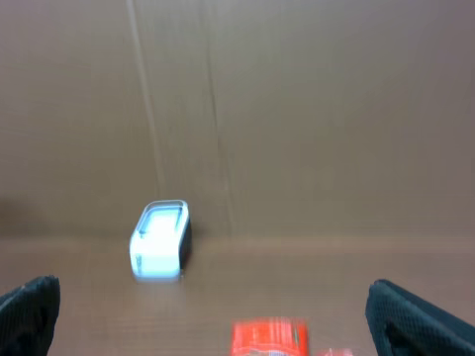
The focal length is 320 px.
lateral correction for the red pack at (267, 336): Right
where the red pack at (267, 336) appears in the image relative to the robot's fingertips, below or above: Below
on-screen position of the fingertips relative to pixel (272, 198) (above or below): Below
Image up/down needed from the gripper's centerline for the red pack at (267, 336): Down
